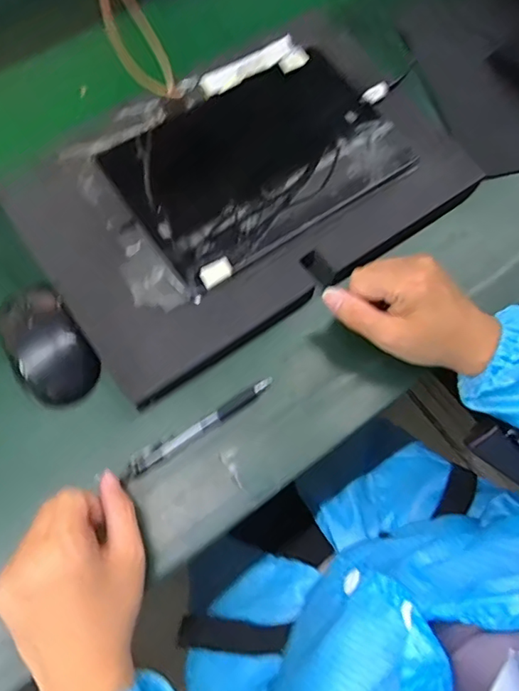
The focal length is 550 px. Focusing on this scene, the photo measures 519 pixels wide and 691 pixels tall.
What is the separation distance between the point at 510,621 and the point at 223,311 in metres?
0.29

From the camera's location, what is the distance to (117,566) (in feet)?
1.22

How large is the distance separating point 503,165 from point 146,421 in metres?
0.49

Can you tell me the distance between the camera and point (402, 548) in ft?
1.40

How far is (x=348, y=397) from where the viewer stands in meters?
0.46

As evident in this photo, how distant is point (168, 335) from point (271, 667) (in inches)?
12.44

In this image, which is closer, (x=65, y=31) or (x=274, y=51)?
(x=274, y=51)

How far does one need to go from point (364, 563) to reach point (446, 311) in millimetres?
211

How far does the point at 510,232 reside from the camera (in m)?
0.51

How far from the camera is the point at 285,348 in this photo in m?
0.47

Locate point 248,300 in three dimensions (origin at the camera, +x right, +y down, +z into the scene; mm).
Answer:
(-9, -38, 461)

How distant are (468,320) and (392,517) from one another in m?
0.24

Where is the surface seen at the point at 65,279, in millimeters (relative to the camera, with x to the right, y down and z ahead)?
(-163, -56, 461)

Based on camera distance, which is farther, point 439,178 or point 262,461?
point 439,178

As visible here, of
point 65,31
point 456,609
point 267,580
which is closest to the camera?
point 456,609

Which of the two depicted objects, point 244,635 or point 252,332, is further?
point 244,635

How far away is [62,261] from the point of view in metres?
0.47

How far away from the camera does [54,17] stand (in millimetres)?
710

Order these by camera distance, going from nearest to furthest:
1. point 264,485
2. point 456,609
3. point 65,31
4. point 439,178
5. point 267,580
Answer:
point 456,609
point 264,485
point 439,178
point 267,580
point 65,31

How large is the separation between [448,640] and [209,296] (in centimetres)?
29.8

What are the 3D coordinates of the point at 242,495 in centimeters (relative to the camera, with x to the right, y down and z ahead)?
(-1.3, 11.9, 43.4)

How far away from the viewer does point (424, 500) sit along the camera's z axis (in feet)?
1.86

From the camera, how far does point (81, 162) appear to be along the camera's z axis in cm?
49.4
